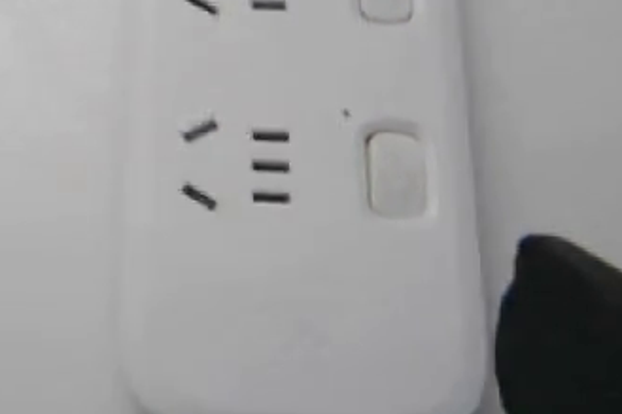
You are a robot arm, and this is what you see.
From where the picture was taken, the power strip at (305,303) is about eighteen centimetres away.
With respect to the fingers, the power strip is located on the right.
